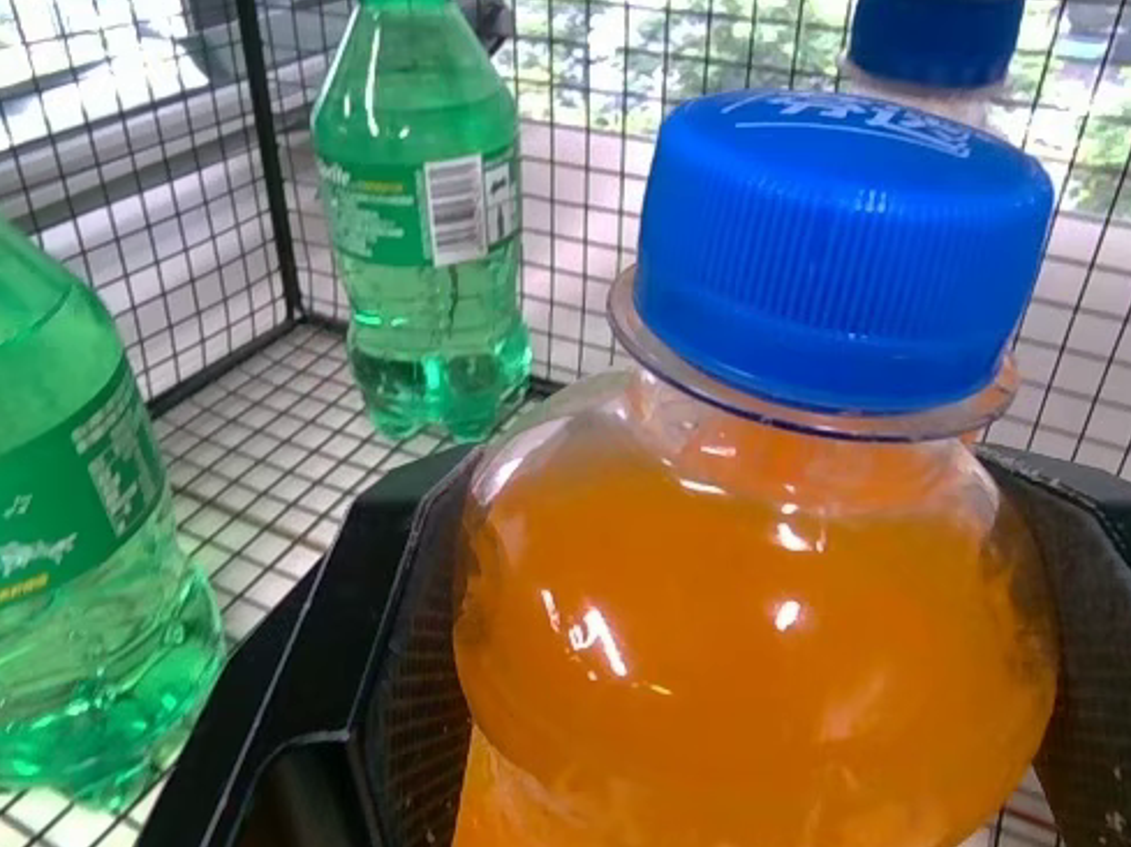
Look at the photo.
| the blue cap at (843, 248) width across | 2.7 centimeters |
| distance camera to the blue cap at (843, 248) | 5.7 centimeters |
